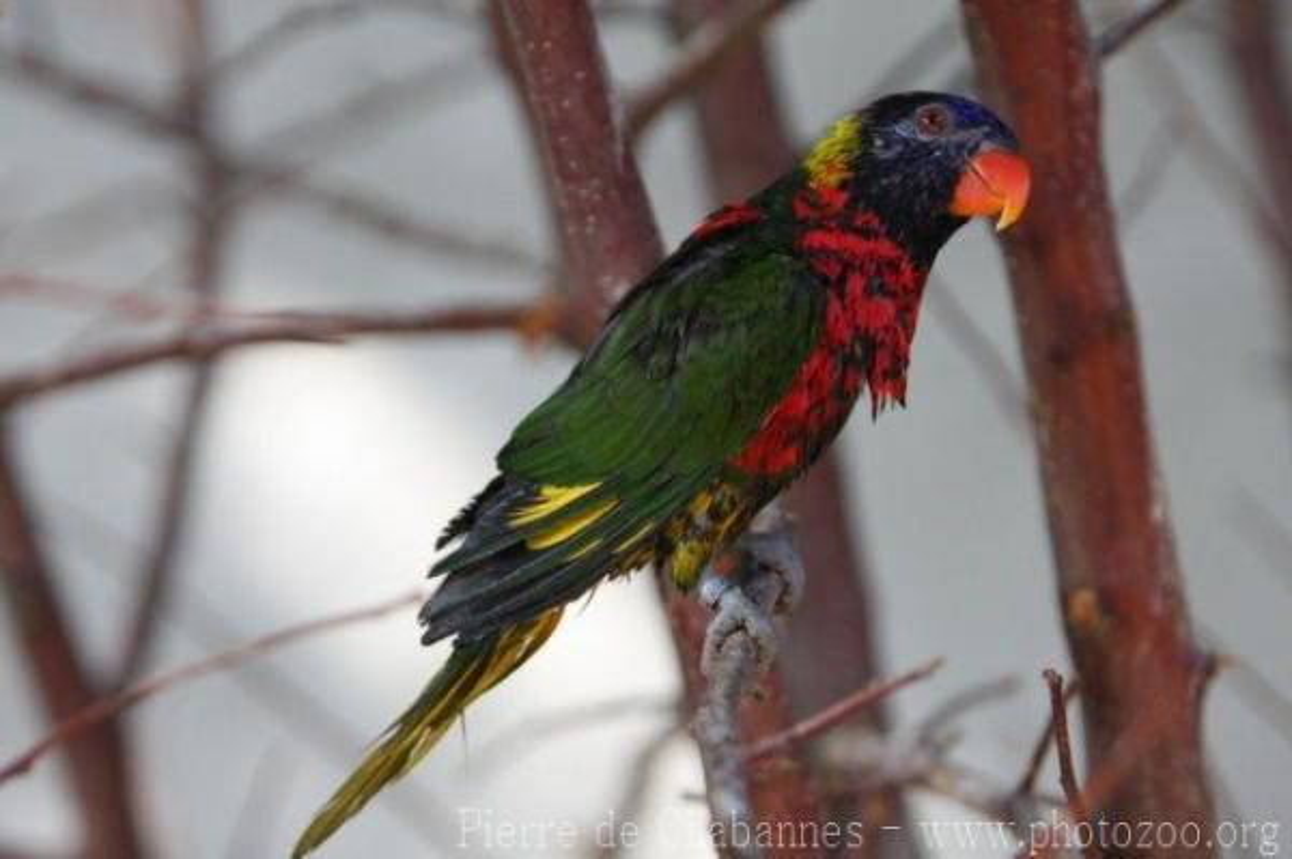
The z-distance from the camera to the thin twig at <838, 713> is 25.8 in.
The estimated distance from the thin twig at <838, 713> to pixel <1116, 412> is 5.8 in.
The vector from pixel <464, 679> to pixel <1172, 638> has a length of 7.9 in.
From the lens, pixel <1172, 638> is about 30.2 in away.
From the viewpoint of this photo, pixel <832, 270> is 28.5 in away.
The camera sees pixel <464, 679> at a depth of 27.1 in.
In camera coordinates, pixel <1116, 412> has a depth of 29.9 in.
